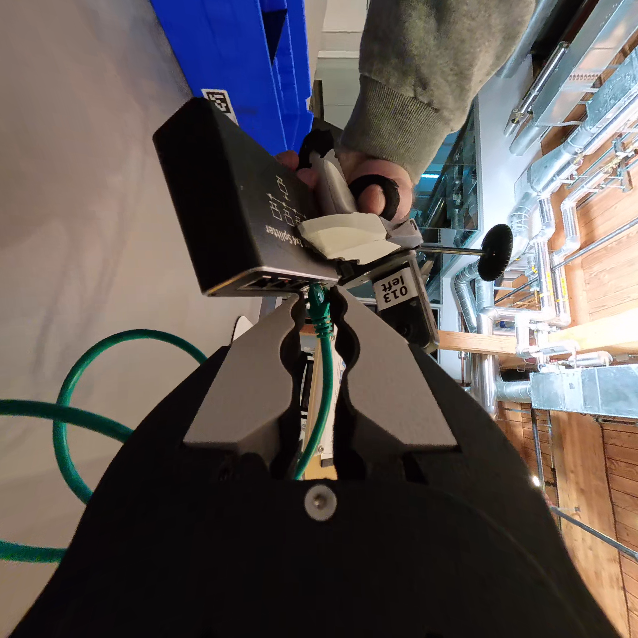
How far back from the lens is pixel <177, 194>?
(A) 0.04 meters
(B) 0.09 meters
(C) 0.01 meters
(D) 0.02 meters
B
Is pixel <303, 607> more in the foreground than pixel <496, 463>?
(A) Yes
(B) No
A
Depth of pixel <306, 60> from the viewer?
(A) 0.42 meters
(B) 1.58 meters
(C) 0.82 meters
A
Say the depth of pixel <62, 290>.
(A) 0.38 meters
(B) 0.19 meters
B
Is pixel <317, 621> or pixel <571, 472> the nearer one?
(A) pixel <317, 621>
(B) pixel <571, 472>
A
